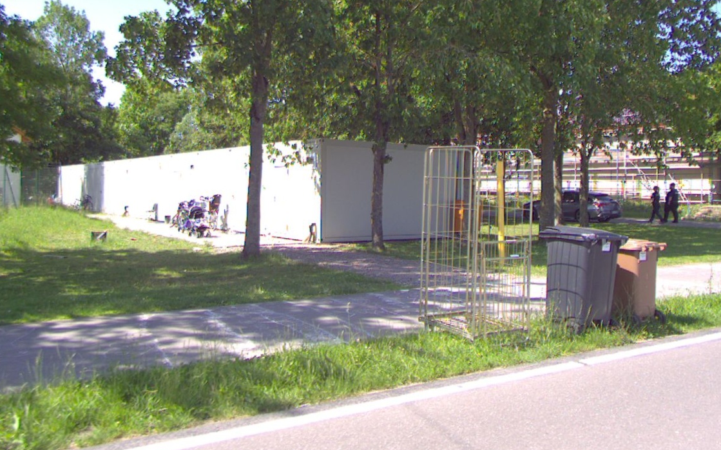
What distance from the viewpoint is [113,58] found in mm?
14026

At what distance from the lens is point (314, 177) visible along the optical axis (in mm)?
18133

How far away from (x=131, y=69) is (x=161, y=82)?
849mm

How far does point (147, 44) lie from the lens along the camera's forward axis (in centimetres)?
1389

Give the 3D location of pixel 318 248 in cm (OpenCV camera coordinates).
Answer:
(-97, 51, 1437)

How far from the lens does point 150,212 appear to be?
29443 mm

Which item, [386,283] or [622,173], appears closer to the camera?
[386,283]

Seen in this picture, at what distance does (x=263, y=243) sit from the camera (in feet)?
52.6

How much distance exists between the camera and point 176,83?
13455 millimetres

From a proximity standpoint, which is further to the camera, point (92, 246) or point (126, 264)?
point (92, 246)

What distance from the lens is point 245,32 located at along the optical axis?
11034 mm

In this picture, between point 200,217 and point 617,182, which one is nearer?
point 200,217

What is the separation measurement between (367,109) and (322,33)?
13.4ft

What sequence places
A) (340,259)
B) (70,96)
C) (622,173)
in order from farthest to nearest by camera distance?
1. (70,96)
2. (622,173)
3. (340,259)

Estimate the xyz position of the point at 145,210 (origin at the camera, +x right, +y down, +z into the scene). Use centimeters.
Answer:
(-1037, -66, 2995)

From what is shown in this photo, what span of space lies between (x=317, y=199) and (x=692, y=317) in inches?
477

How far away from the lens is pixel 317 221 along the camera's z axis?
18233mm

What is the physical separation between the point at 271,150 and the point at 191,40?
3942 mm

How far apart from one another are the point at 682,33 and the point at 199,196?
16991 millimetres

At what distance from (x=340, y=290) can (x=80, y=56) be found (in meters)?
56.5

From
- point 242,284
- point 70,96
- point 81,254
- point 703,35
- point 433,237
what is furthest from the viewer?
point 70,96

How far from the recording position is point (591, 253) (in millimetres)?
6464

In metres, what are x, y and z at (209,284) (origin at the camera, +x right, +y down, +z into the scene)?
(-2.18, 0.81, 9.03)
